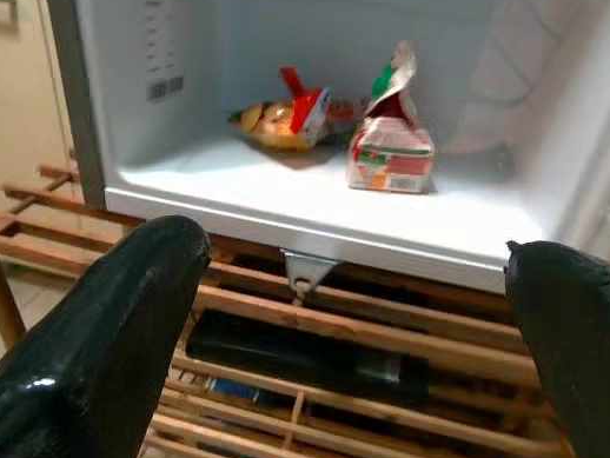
In terms of distance to the camera, between the spot at pixel (x=574, y=238) and the spot at pixel (x=87, y=170) the larger belongs to the spot at pixel (x=87, y=170).
In terms of distance to the camera, between the spot at pixel (x=115, y=6) and the spot at pixel (x=46, y=174) the larger belongs to the spot at pixel (x=46, y=174).
In terms of distance to the camera, between the spot at pixel (x=598, y=174) and the spot at pixel (x=322, y=147) the larger belongs to the spot at pixel (x=322, y=147).
In camera coordinates, the spot at pixel (x=194, y=167) has a depth of 42 cm.
The spot at pixel (x=87, y=170) and the spot at pixel (x=115, y=6) are 13 cm apart.
A string stretched from the spot at pixel (x=194, y=167) to the spot at pixel (x=574, y=238) would measure 30 cm.
The Euclidean distance from the spot at pixel (x=46, y=174) to the spot at pixel (x=322, y=147) measures 28 cm.
